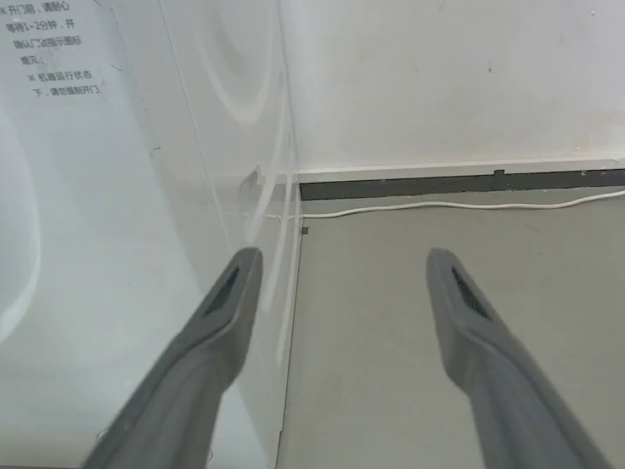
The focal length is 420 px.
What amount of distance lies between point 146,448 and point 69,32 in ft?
0.553

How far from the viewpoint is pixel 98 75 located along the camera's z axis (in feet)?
0.577

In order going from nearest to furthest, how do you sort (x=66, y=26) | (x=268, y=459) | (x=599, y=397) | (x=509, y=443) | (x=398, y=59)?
(x=509, y=443)
(x=66, y=26)
(x=268, y=459)
(x=599, y=397)
(x=398, y=59)

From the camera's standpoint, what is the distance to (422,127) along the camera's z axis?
739mm

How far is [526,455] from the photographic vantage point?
0.198 ft

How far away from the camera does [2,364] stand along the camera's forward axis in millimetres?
324

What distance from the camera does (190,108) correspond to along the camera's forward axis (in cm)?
24.1

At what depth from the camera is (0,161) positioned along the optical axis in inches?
9.00

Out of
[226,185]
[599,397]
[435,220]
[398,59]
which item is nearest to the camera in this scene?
[226,185]

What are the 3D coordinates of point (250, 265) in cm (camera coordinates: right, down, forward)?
(-1.5, 0.7, 10.2)

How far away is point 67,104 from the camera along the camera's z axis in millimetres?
185

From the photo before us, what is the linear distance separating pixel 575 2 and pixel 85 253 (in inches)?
28.77

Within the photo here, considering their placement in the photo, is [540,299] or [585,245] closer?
[540,299]

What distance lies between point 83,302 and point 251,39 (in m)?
0.291

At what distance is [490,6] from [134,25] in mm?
608

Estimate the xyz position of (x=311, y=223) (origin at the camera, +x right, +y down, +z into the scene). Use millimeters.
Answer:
(-3, -23, 802)

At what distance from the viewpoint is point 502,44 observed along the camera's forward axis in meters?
0.642

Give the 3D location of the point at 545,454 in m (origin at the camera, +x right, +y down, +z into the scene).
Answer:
(0.035, 0.033, 0.059)

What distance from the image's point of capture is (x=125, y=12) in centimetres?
17.2

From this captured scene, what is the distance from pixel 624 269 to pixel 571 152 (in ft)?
0.779

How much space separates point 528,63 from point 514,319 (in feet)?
1.347

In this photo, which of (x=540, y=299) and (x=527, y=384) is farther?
(x=540, y=299)

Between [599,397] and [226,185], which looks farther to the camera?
[599,397]
